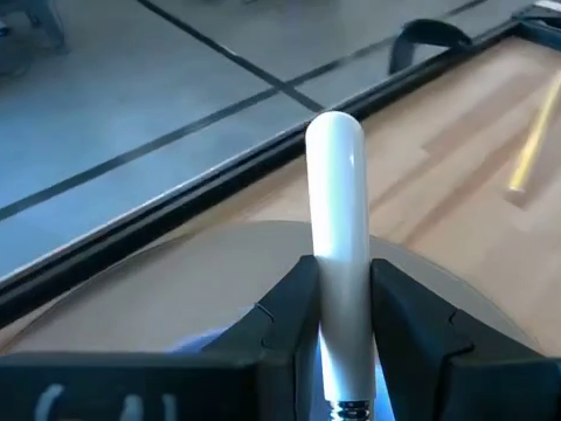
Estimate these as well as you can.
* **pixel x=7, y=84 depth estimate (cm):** 247
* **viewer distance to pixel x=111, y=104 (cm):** 224
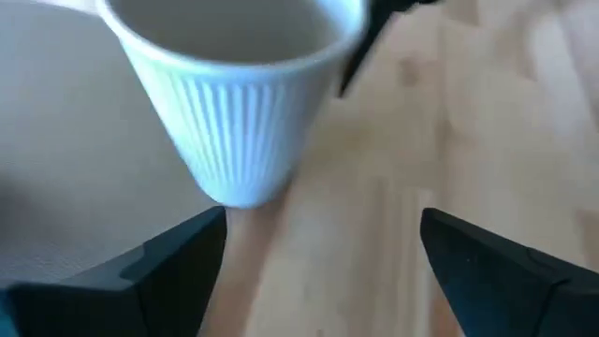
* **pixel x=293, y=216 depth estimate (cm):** 19
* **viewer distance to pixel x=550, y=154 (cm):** 25
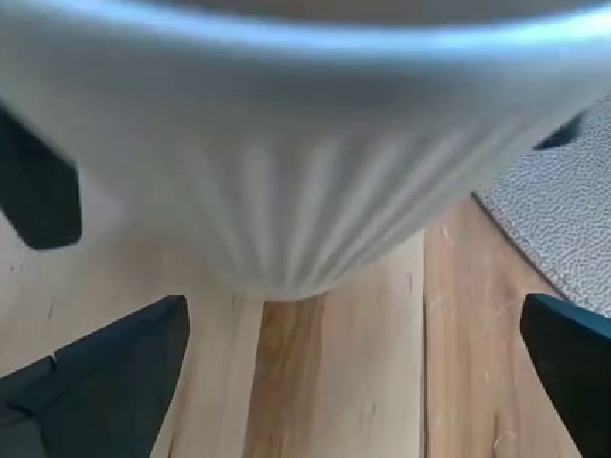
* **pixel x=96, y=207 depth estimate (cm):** 12
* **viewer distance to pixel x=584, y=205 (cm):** 13
